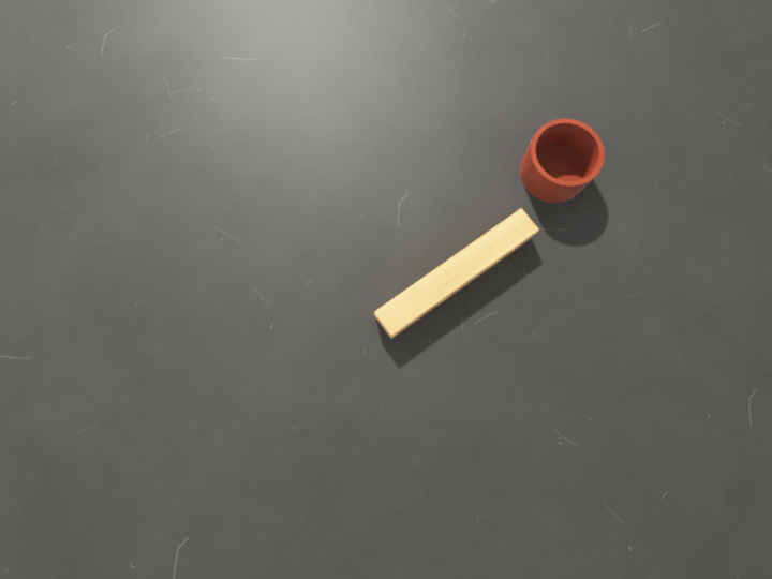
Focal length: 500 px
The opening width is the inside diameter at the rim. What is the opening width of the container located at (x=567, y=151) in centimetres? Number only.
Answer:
3.4
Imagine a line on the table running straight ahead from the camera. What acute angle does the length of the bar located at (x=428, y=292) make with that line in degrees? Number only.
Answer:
55
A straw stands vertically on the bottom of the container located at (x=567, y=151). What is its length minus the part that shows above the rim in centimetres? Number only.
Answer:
2.1
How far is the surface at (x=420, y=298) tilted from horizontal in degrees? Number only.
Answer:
0
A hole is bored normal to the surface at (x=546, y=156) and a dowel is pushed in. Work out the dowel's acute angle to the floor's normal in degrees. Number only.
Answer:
0
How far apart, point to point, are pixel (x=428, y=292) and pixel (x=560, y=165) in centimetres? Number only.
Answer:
11.0
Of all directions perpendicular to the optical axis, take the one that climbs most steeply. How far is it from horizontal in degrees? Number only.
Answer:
12
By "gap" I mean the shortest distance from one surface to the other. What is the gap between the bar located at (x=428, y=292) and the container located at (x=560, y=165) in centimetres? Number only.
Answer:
1.7
